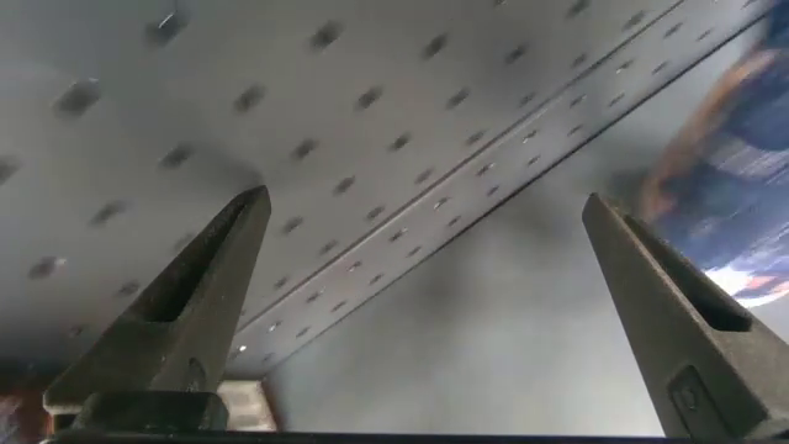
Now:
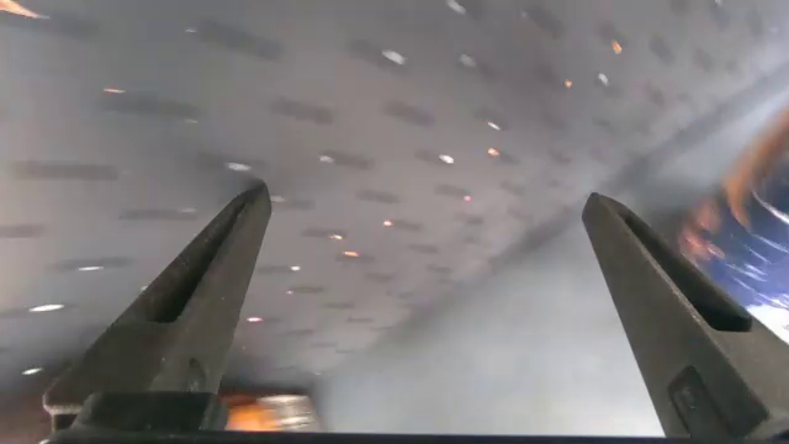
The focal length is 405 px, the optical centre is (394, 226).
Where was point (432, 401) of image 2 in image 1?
[399, 390]
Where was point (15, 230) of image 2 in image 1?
out of view
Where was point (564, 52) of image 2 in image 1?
out of view
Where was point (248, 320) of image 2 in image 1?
hidden
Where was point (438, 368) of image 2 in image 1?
[406, 353]
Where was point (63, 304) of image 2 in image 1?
out of view
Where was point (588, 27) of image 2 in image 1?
out of view
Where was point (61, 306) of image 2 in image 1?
out of view
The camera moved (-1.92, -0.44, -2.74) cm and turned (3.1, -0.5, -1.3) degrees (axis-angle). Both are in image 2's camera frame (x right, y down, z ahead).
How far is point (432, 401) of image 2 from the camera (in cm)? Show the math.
Same point in image 1: (399, 390)
Lens distortion: small
Corrected for the turn = (399, 390) rotated by (-3.1, 0.5, 1.3) degrees = (399, 416)
Shift in x = 399 - 432 = -33 px
Pixels from centre = 399 - 394 = 5 px
Depth = (focal length * move right - pixels from centre * move ahead) / shift = (405 * (-1.92) - 5 * (-2.74)) / (-33) = (-777.6 - (-13.7)) / (-33) = -763.9 / (-33) = 23.1 cm
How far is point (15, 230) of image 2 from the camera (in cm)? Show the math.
Same point in image 1: out of view, so can't triangulate
Estimated depth: about 9.6 cm
